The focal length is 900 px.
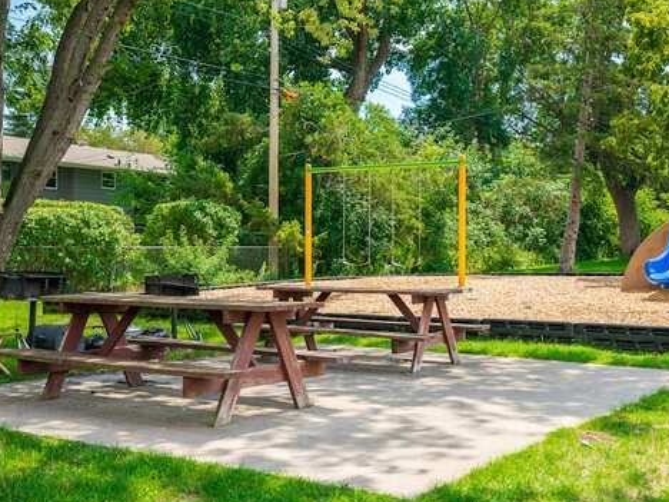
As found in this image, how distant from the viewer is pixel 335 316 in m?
11.5

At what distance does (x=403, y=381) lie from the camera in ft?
26.8

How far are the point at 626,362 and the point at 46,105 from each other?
22.4 feet

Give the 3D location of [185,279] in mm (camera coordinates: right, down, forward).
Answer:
(-1600, 306, 9600)

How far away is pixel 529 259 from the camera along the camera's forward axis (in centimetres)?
2760

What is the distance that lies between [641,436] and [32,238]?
14009 millimetres

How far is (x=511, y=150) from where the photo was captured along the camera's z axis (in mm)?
33618

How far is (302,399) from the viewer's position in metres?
6.73

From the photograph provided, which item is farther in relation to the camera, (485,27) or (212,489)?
(485,27)

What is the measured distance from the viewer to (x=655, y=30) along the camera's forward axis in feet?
69.4

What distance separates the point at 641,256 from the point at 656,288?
2.03 feet

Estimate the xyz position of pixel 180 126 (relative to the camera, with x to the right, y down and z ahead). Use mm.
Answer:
(-5241, -4239, 30668)

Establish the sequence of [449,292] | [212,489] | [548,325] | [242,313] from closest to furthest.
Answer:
[212,489] < [242,313] < [449,292] < [548,325]

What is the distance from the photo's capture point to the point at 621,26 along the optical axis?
2432cm

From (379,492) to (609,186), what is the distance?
2649cm

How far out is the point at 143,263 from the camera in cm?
1808

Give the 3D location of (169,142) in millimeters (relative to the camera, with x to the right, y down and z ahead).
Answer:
(-5921, -3893, 32227)

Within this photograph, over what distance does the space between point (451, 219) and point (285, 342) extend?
17168 mm

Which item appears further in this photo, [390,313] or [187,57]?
[187,57]

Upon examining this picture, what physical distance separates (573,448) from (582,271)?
19.6 meters

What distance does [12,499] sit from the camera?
424 cm

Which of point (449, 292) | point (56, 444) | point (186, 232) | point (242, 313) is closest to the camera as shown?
point (56, 444)

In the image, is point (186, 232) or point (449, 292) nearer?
point (449, 292)
